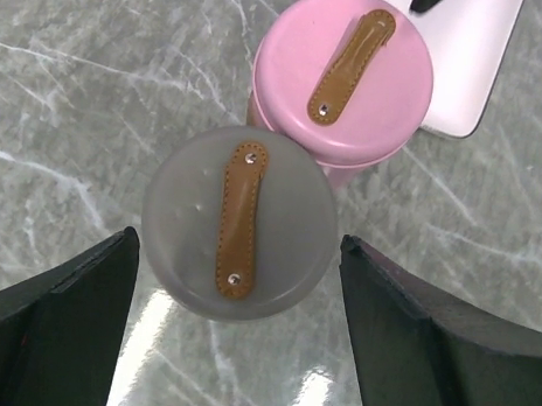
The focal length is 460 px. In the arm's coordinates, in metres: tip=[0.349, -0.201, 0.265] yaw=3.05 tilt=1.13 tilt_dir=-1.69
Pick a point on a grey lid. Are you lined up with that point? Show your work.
Grey lid: pixel (241, 222)
Spot straight below the gripper: (234, 265)
Error right in the picture ≈ 0.003 m
Error up in the picture ≈ 0.021 m
Picture right, in the arm's axes = (cos(yaw), sin(yaw)) = (cos(3.05), sin(3.05)) = (-0.996, 0.091)
Picture up, in the arm's axes = (-sin(yaw), cos(yaw)) = (-0.091, -0.996)
Move = error right × picture right + error up × picture up = 0.003 × (-0.996, 0.091) + 0.021 × (-0.091, -0.996) = (-0.005, -0.021) m
Target = tip + move = (0.349, -0.201) + (-0.005, -0.021) = (0.344, -0.222) m
Distance to move = √((-0.005)² + (-0.021)²) = 0.022 m
Lined up (within 0.02 m)? 0.022 ≥ 0.02, so no
